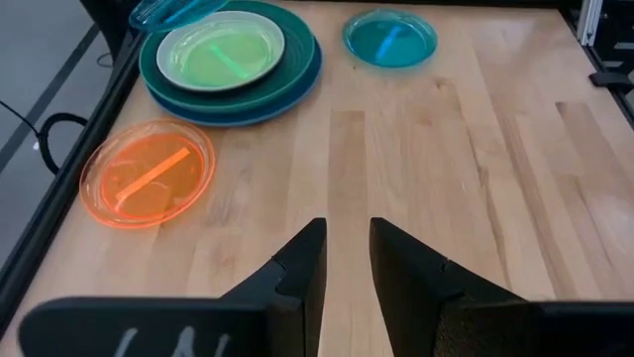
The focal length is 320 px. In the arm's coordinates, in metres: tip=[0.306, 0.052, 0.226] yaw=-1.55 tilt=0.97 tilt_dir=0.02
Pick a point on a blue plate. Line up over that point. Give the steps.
Blue plate: at (302, 87)
Spot straight below the gripper: (329, 347)
Offset right in the picture ≈ -0.034 m
Offset up in the picture ≈ 0.320 m
Picture right, in the arm's axes = (cos(yaw), sin(yaw)) = (cos(-1.55), sin(-1.55)) = (0.021, -1.000)
Picture up, in the arm's axes = (-sin(yaw), cos(yaw)) = (1.000, 0.021)
Move = offset right * picture right + offset up * picture up = -0.034 * (0.021, -1.000) + 0.320 * (1.000, 0.021) = (0.319, 0.041) m
Goal = tip + move = (0.306, 0.052) + (0.319, 0.041) = (0.625, 0.093) m
Distance to move = sqrt(0.319^2 + 0.041^2) = 0.322 m
Lined up before moving (within 0.02 m)? 0.322 >= 0.02, so no
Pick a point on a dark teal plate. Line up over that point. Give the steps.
Dark teal plate: at (298, 54)
Spot straight below the gripper: (329, 347)
Offset right in the picture ≈ -0.041 m
Offset up in the picture ≈ 0.377 m
Picture right, in the arm's axes = (cos(yaw), sin(yaw)) = (cos(-1.55), sin(-1.55)) = (0.021, -1.000)
Picture up, in the arm's axes = (-sin(yaw), cos(yaw)) = (1.000, 0.021)
Move = offset right * picture right + offset up * picture up = -0.041 * (0.021, -1.000) + 0.377 * (1.000, 0.021) = (0.376, 0.049) m
Goal = tip + move = (0.306, 0.052) + (0.376, 0.049) = (0.682, 0.101) m
Distance to move = sqrt(0.376^2 + 0.049^2) = 0.379 m
Lined up before moving (within 0.02 m)? 0.379 >= 0.02, so no
